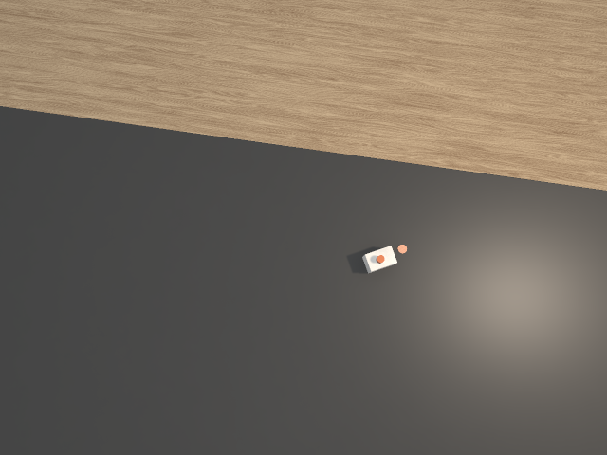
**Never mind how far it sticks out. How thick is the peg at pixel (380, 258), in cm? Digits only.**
2

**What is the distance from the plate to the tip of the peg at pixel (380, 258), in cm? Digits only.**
2

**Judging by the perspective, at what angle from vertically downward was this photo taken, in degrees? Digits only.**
10

